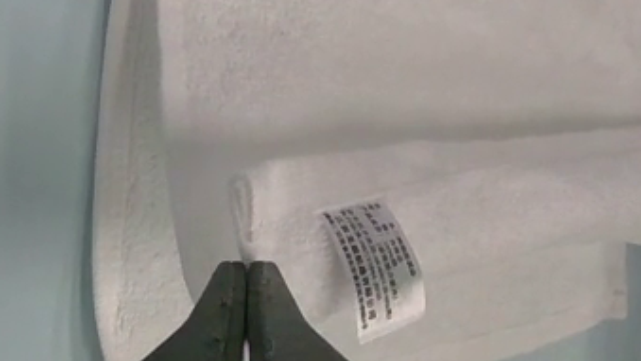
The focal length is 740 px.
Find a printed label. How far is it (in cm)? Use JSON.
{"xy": [379, 269], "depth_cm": 17.7}
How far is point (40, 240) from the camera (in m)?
0.17
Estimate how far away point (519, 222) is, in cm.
25.0
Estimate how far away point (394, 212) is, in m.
0.20
